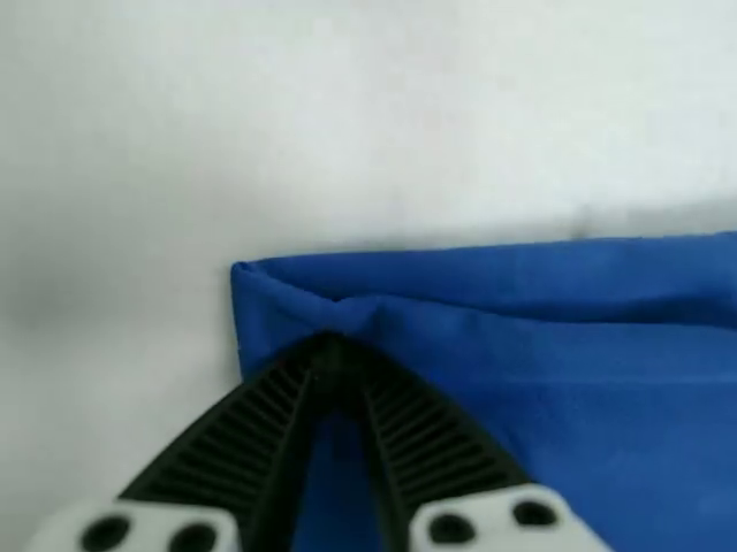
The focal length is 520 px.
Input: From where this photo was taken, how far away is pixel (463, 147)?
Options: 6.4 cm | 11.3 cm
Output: 11.3 cm
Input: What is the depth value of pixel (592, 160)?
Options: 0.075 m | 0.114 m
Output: 0.114 m
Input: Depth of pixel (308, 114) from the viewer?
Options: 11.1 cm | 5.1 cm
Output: 11.1 cm
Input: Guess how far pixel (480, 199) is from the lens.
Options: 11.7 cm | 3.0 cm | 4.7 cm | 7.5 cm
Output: 11.7 cm
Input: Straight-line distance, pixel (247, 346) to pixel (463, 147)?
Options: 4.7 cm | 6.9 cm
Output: 6.9 cm
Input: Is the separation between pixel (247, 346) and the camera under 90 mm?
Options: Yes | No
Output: No
